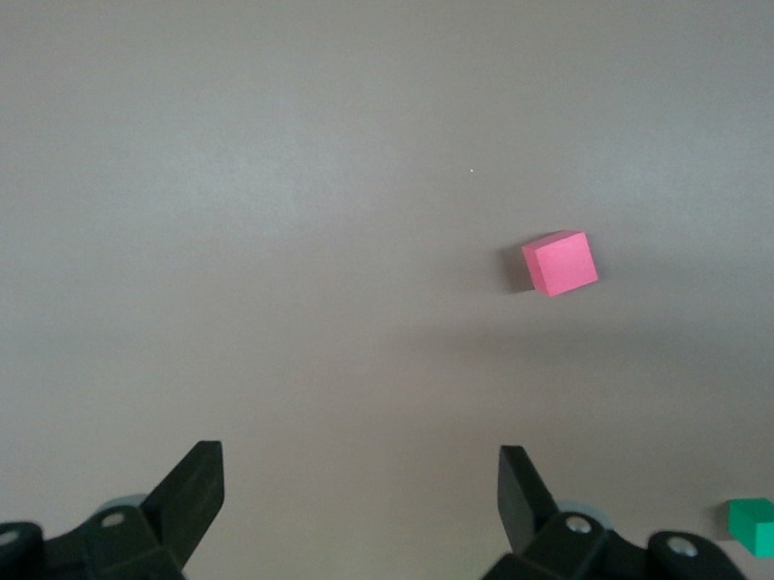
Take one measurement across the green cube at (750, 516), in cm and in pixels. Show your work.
Physical size ≈ 6.6 cm
Edges: (750, 498), (750, 551)
Size in the image = 551 - 498 = 53 px
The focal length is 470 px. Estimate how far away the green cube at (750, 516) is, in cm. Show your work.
Depth = focal length × physical size / size in the image = 470 × 6.6 / 53 = 58.5 cm
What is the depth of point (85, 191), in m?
0.603
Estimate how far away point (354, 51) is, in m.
0.564
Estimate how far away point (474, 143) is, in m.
0.577
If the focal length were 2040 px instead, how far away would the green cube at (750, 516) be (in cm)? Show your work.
Depth = focal length × physical size / size in the image = 2040 × 6.6 / 53 = 254.0 cm
